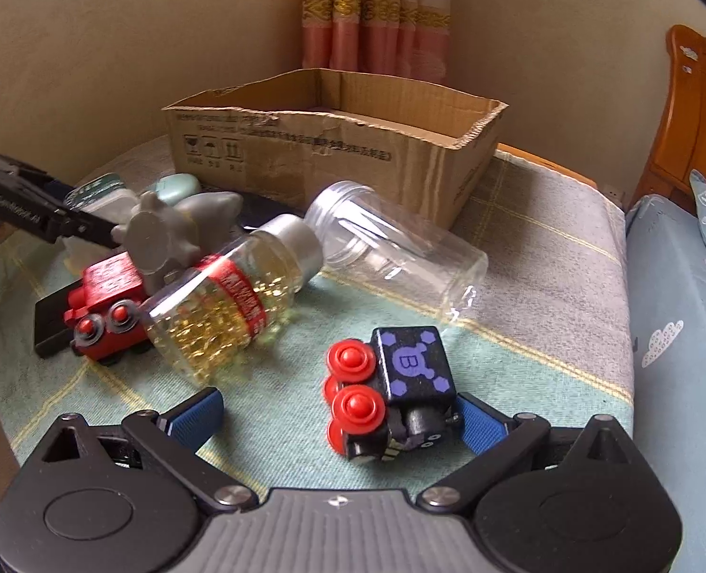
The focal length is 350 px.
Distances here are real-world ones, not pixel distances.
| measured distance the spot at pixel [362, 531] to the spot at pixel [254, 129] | 10 inches. |
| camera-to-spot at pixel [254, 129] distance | 9 inches. |
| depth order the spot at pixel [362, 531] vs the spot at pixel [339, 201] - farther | The spot at pixel [339, 201]. |
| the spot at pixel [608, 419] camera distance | 3 inches. |
